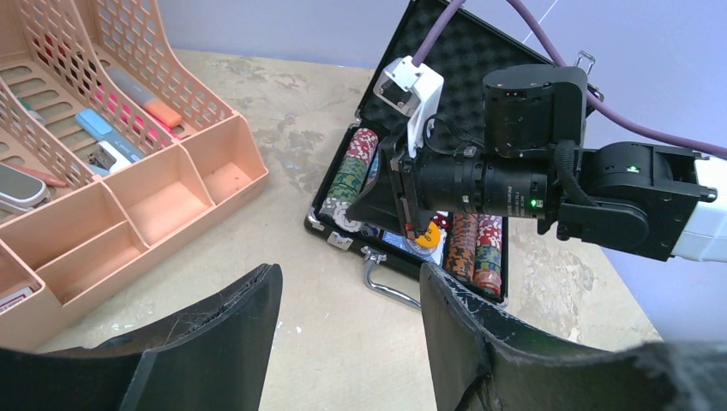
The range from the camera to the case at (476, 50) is 497mm.
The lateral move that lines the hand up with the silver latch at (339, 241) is 28mm to the left.
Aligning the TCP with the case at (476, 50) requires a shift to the right.
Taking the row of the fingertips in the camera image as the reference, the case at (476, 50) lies above it.
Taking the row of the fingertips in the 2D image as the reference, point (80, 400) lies below it.
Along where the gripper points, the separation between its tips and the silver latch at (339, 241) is 200mm.
